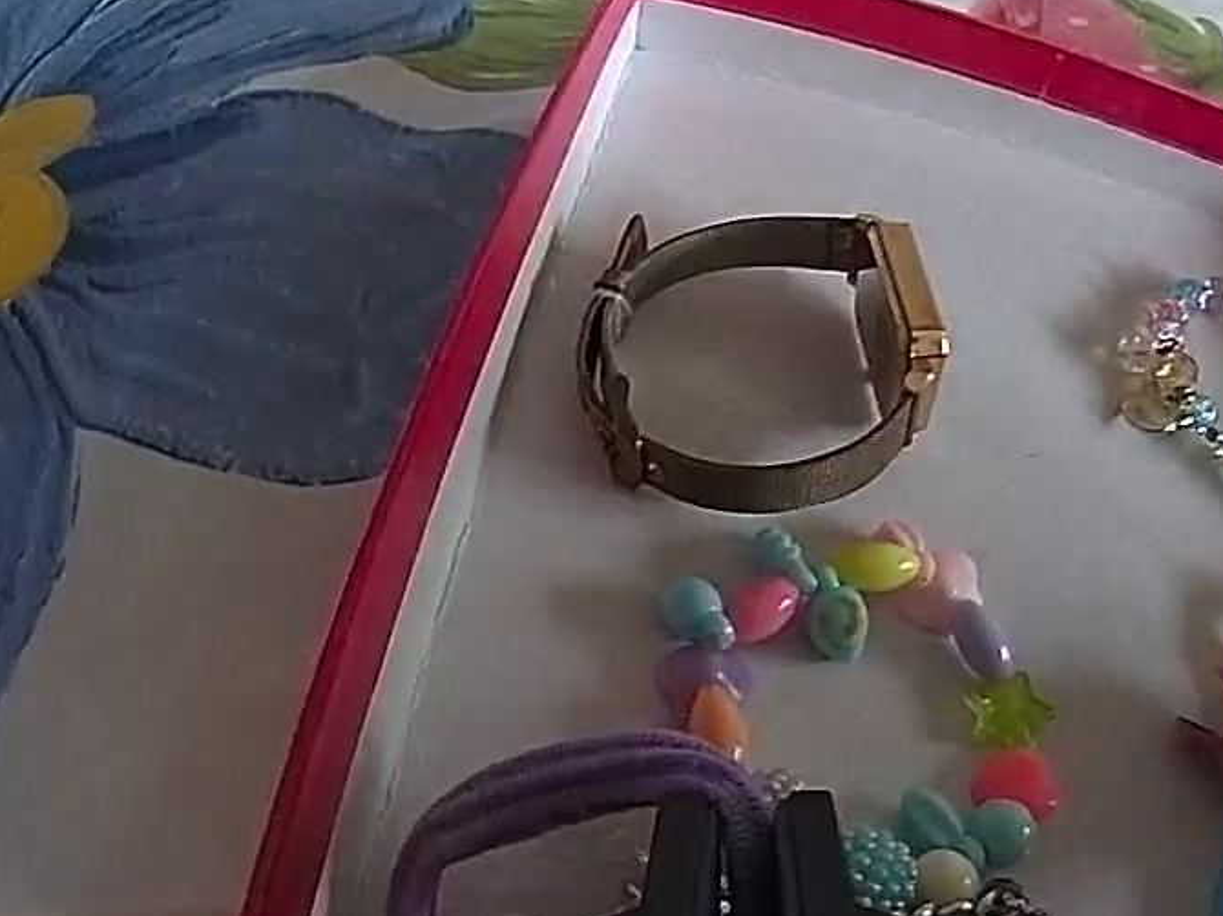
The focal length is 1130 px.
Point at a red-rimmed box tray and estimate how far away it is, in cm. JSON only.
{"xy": [1052, 185], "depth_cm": 24.3}
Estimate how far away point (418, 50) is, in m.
0.24
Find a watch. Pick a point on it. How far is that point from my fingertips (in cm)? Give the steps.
Where the fingertips would meet: at (739, 834), depth ~ 13.1 cm
Watch: at (900, 325), depth ~ 17.7 cm
Forward = object depth - fingertip depth = 17.7 - 13.1 = 4.6 cm
Right of the fingertips ~ 2.6 cm
Down from the fingertips ~ -6.9 cm
Straight-line distance = sqrt(forward**2 + right**2 + down**2) = sqrt(4.6**2 + 2.6**2 + (-6.9)**2) = 8.7 cm
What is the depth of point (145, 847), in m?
0.13
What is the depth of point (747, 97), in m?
0.23
